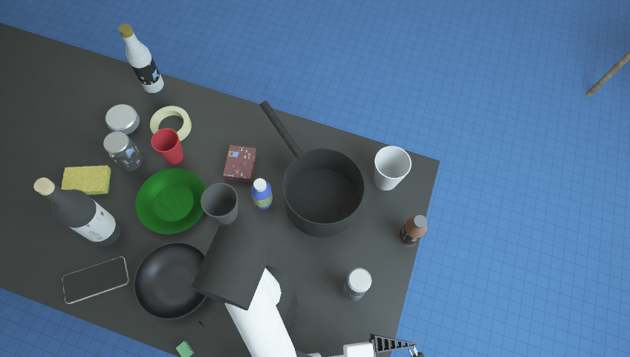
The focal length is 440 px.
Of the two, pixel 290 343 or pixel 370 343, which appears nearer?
pixel 290 343

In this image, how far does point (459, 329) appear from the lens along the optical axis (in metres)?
1.718

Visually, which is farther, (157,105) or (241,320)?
(157,105)

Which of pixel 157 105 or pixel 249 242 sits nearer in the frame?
pixel 249 242

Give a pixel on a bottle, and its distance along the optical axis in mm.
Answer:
(413, 230), 1030 mm

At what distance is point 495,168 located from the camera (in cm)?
200.8

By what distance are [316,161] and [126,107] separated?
0.551 m

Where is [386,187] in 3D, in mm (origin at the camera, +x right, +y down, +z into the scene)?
(187, 22, 1146)

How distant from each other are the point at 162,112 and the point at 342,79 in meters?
1.151

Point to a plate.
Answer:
[170,201]

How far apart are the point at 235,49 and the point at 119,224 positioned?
1.376m

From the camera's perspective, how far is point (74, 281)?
104.9cm

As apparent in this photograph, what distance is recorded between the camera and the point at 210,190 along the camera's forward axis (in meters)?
1.074

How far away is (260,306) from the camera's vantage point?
0.719 metres

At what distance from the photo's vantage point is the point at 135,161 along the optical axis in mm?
1149

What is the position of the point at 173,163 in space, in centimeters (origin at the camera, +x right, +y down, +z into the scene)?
(-38.3, -3.9, 118.9)

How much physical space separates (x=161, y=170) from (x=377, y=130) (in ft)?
3.830

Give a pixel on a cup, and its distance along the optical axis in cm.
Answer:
(167, 143), 117.7 cm

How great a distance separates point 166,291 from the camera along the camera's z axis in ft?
3.447

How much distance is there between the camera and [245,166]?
3.820ft
